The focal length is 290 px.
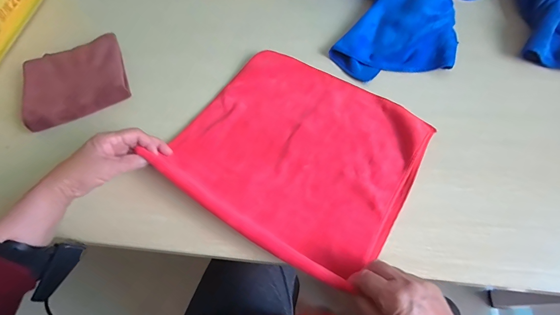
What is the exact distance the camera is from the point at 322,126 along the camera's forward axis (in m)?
0.45

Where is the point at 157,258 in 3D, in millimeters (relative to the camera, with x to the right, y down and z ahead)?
(-280, 233, 665)

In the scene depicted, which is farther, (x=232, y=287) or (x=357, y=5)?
(x=357, y=5)

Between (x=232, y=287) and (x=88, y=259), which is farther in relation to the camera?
(x=88, y=259)

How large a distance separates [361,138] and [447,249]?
0.591 ft

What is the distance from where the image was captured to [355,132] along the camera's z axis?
43.7cm

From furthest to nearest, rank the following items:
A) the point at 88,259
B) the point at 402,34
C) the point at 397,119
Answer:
the point at 88,259 > the point at 402,34 > the point at 397,119

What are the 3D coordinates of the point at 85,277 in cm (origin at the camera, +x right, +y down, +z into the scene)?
(-39.7, 24.4, 59.2)

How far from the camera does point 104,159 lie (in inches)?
14.32

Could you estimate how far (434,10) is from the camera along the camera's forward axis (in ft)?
1.66

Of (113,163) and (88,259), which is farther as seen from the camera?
(88,259)

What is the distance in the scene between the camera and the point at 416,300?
0.865ft

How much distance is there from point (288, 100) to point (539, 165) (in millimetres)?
368

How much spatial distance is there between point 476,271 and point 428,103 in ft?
0.82

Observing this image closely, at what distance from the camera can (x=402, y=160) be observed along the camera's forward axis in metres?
0.41

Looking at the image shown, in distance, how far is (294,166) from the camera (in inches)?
16.51

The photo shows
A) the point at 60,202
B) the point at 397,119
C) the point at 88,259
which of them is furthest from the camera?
the point at 88,259

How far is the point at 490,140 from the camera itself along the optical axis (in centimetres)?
41.6

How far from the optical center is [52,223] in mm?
348

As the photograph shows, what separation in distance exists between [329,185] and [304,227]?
0.07 meters

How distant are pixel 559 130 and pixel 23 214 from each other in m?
0.71

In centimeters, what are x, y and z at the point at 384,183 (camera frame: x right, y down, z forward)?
(14.3, 3.6, 39.5)

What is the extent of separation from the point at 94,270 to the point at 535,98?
862 millimetres
